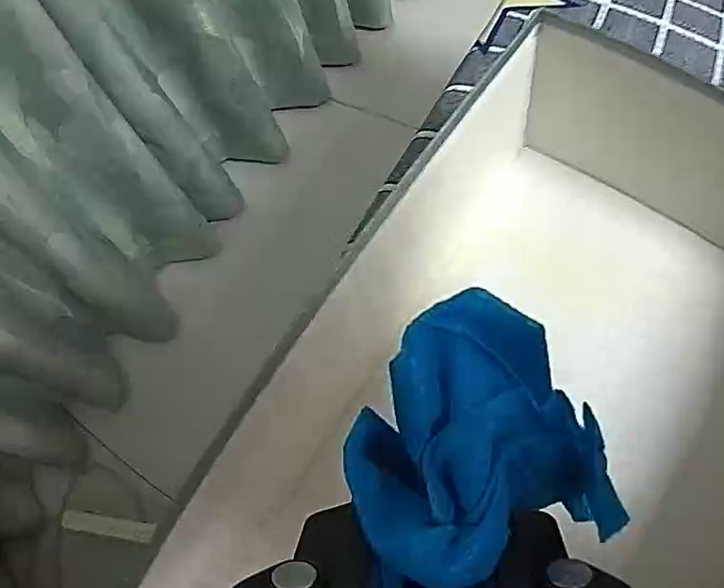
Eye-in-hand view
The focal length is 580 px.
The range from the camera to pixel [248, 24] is 83 centimetres.
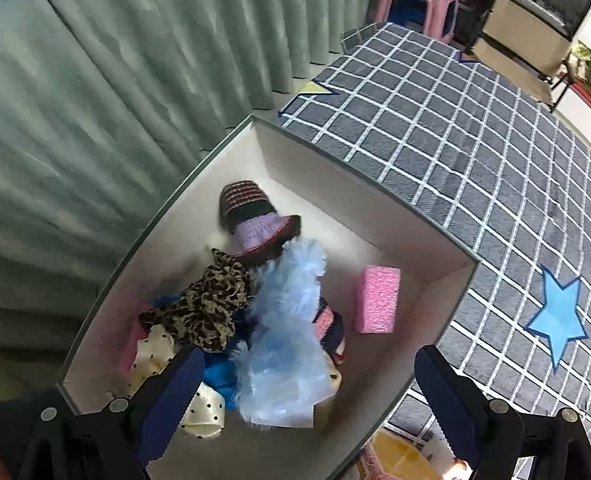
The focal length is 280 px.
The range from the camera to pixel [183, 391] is 8 centimetres.
